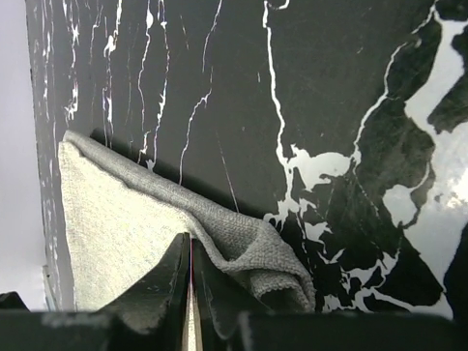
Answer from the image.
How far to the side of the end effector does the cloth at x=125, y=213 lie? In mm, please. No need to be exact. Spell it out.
left by thirty-five millimetres
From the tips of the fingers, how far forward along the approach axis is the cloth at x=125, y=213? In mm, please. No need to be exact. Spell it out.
forty-three millimetres
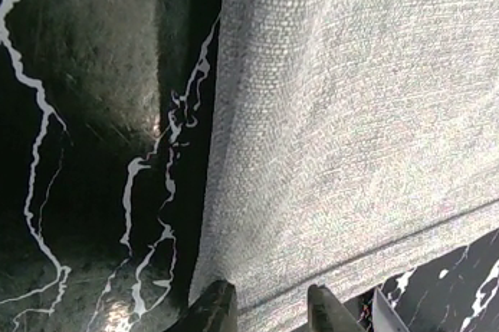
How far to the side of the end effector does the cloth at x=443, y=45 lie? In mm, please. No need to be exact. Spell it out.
right by forty-seven millimetres
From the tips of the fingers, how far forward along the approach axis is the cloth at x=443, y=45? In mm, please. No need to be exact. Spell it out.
fifty-eight millimetres
